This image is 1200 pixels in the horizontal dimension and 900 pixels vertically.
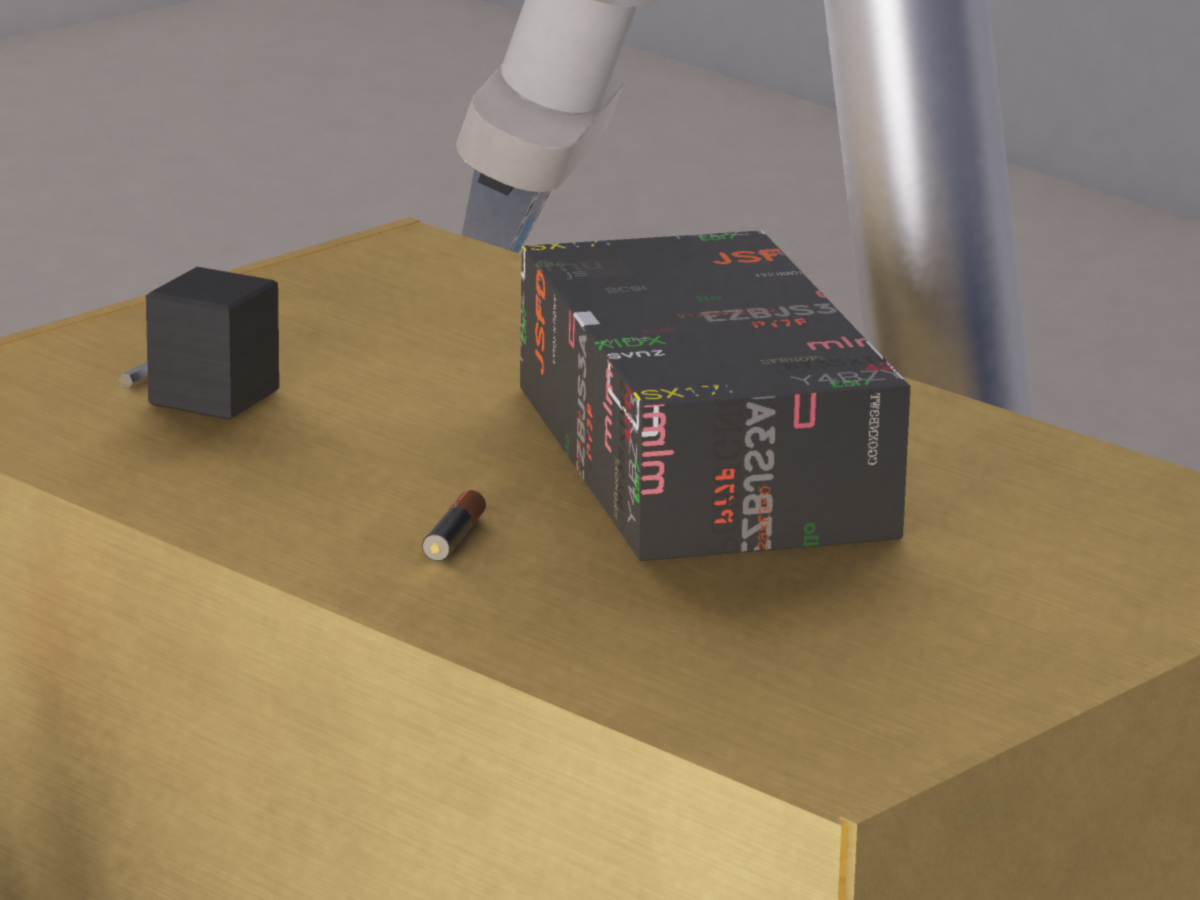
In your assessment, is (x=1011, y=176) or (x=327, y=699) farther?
(x=1011, y=176)

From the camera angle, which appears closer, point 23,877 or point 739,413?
point 739,413

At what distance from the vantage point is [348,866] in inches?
53.77

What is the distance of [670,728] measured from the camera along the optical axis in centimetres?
125.5

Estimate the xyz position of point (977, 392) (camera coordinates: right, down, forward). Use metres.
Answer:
(0.158, -0.024, 1.643)

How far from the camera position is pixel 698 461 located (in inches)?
54.10

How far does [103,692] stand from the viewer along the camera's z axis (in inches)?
56.71

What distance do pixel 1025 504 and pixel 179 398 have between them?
0.329 metres

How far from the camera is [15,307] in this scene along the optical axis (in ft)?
14.462

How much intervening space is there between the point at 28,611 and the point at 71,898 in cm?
11.4

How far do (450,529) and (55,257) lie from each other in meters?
3.256

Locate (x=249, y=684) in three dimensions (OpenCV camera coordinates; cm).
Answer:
(-12.3, 8.3, 137.8)

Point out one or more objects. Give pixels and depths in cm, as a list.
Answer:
- box [712, 395]: 137.0 cm
- battery [454, 525]: 138.6 cm

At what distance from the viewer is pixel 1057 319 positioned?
4435 millimetres

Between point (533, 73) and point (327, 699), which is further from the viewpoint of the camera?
point (533, 73)

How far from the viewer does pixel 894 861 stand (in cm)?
121.3

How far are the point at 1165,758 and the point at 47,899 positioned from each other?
0.447 meters

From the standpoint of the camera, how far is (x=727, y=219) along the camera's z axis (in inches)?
187.31
